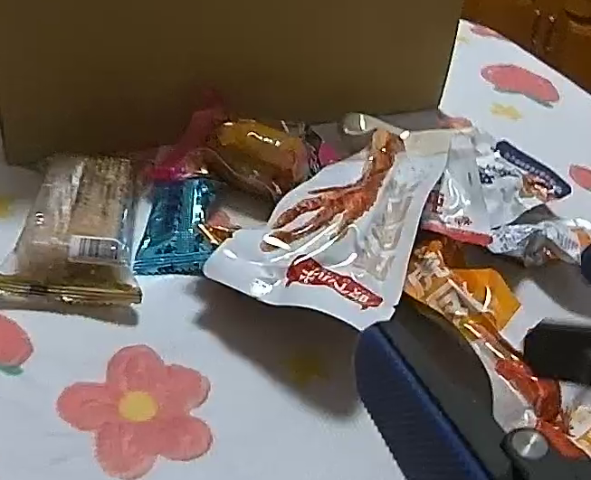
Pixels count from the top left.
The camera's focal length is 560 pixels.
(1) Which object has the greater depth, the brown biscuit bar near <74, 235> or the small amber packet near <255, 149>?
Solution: small amber packet
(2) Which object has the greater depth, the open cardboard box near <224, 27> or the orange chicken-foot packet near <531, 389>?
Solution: open cardboard box
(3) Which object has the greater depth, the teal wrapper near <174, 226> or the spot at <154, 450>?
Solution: teal wrapper near <174, 226>
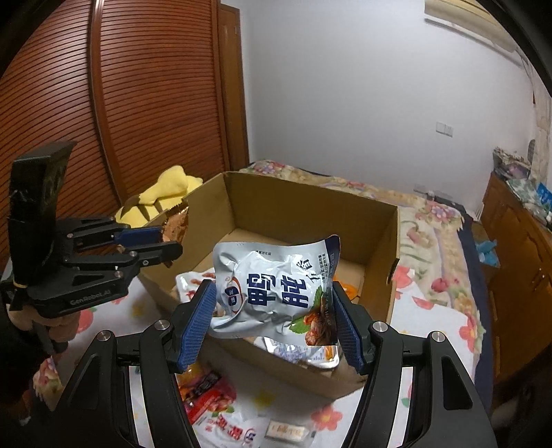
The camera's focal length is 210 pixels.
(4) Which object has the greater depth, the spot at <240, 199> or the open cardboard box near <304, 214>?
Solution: spot at <240, 199>
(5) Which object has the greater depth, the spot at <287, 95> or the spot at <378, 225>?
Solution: spot at <287, 95>
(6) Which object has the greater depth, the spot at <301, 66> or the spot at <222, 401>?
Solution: spot at <301, 66>
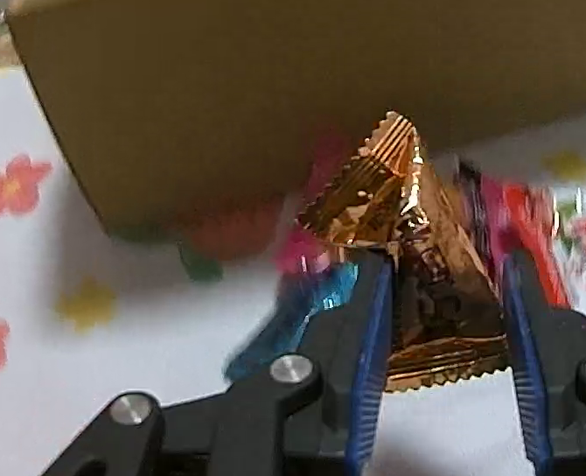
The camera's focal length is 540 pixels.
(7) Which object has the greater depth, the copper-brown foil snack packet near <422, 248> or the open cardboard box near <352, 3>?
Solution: open cardboard box
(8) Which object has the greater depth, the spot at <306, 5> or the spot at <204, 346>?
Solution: spot at <204, 346>
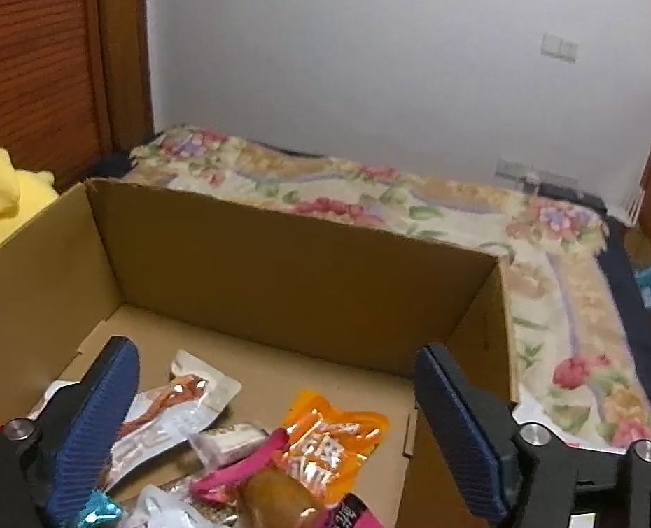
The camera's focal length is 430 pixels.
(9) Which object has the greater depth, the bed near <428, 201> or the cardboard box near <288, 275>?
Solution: bed
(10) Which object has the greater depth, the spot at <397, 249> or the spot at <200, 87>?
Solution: spot at <200, 87>
